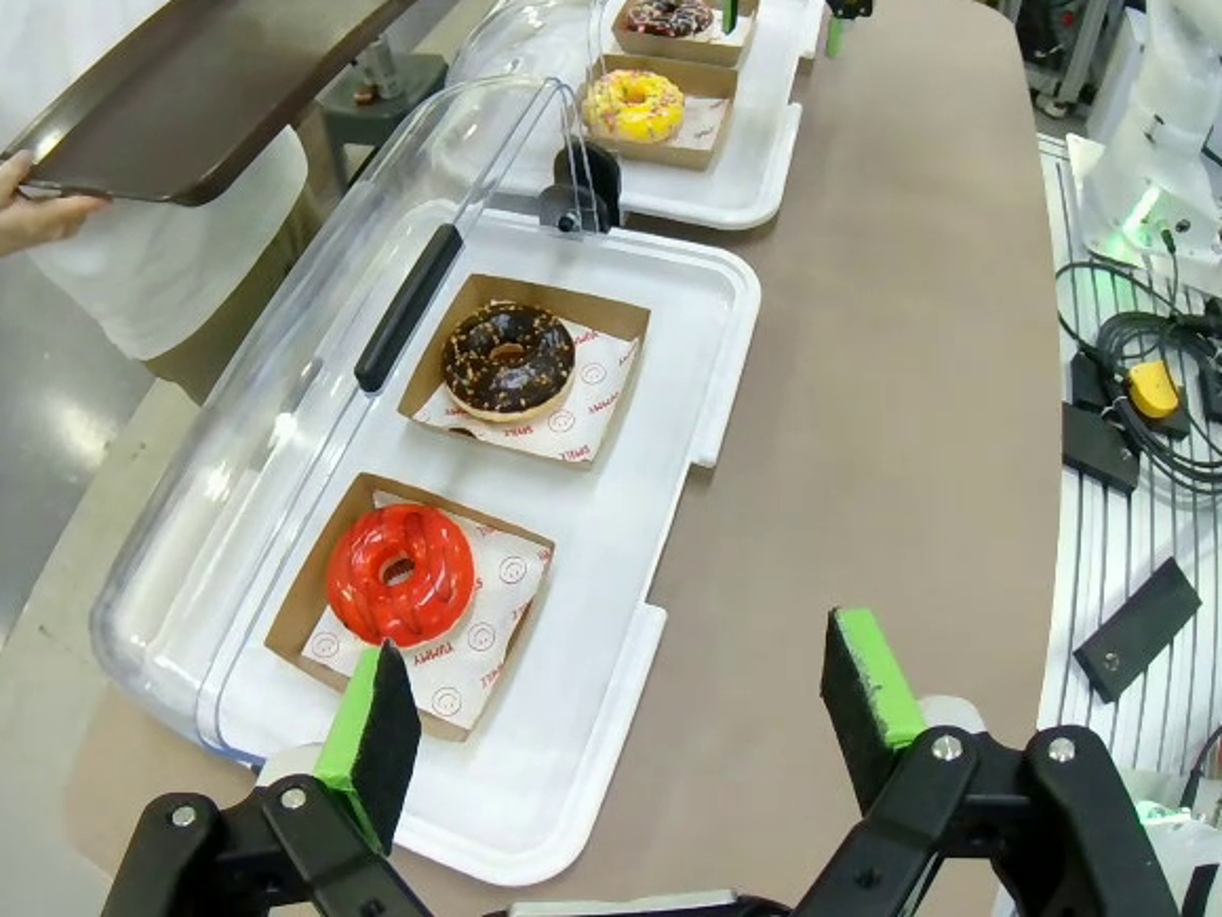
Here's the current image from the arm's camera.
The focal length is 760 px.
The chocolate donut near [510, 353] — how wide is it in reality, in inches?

About 3.6 in

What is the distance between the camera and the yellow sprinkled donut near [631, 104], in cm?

About 66.5 cm

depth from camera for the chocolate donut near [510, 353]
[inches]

About 20.7 in

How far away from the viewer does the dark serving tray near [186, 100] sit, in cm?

About 49.8 cm

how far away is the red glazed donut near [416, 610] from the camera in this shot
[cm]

About 43.0 cm

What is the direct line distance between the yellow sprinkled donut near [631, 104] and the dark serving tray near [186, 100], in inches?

About 15.4 in

